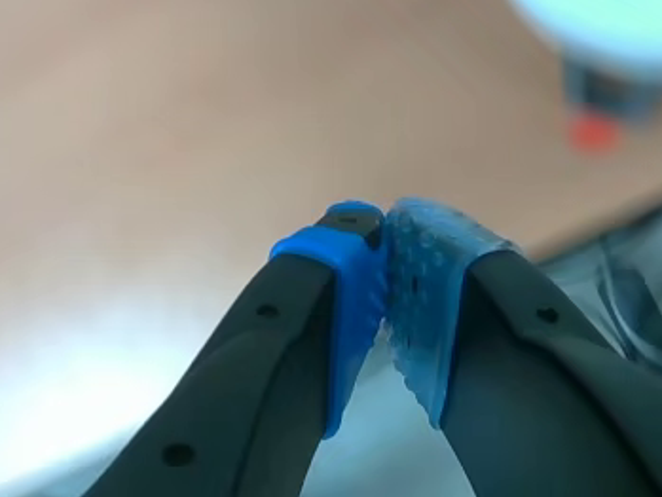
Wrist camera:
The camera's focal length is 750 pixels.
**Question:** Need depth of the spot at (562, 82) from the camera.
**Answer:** 43.2 centimeters.

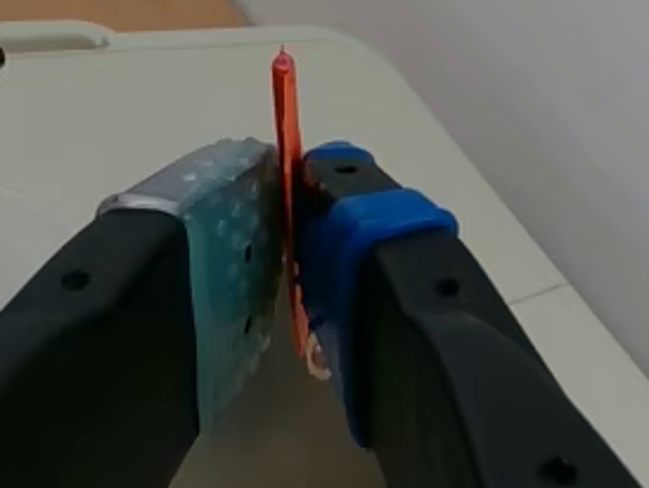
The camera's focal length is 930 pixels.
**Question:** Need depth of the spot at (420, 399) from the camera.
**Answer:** 8.4 centimeters.

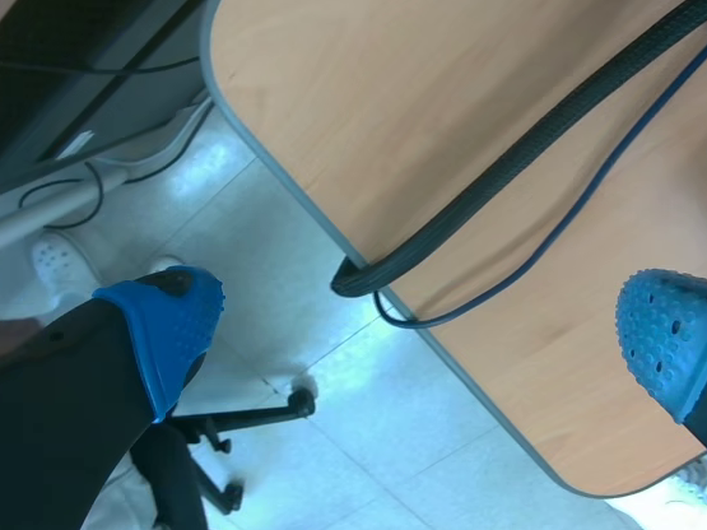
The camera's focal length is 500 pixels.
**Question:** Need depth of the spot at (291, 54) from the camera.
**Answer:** 28.0 centimeters.

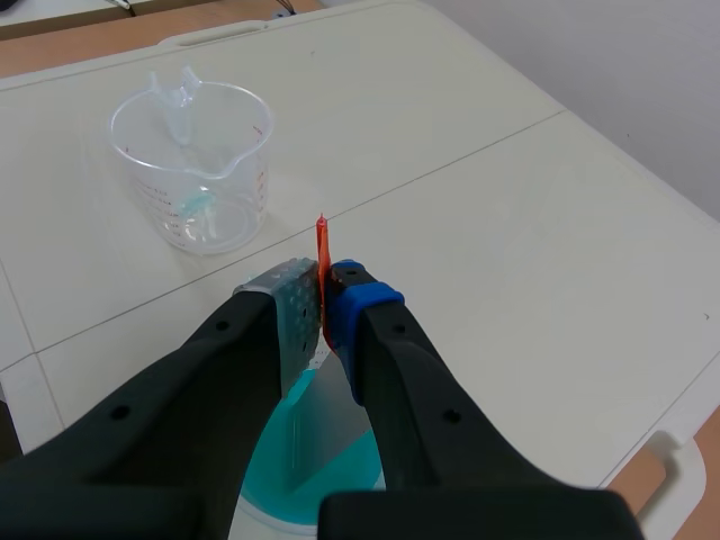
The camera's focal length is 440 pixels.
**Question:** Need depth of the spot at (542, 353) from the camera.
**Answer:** 31.7 centimeters.

